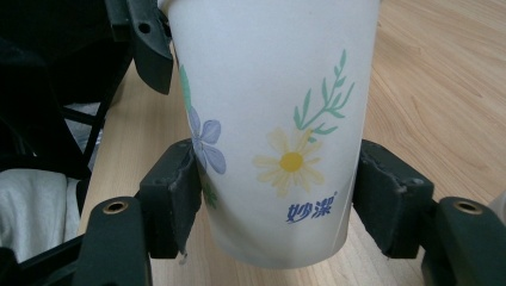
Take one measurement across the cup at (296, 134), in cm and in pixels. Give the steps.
Real span: about 5.1 cm
Endpoints: (192, 134), (362, 134)
Span in the image = 362 - 192 = 170 px
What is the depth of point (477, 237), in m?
0.054
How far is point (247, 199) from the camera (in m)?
0.077
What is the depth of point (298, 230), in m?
0.080
